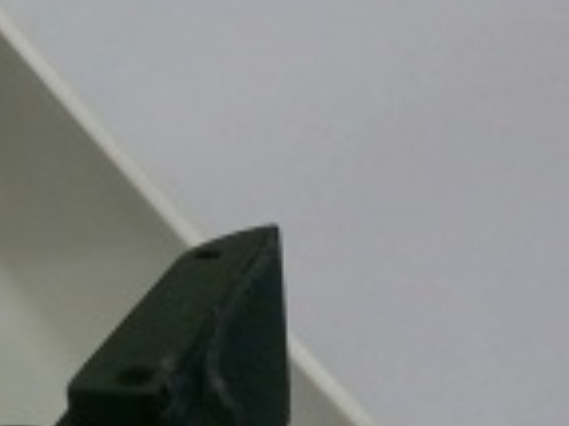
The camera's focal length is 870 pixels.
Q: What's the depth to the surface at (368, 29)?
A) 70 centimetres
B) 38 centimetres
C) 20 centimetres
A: B) 38 centimetres
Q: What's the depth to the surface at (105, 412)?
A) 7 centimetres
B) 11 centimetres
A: A) 7 centimetres
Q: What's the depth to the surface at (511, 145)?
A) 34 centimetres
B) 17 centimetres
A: A) 34 centimetres
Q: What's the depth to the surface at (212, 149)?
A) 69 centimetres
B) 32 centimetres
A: B) 32 centimetres
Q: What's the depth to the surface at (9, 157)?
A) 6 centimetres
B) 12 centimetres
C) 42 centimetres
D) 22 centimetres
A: D) 22 centimetres
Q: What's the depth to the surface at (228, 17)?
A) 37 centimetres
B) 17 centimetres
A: A) 37 centimetres
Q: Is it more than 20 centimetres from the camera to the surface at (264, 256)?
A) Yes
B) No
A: B) No
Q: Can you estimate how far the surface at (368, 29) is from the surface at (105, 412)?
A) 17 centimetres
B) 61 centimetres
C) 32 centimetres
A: C) 32 centimetres
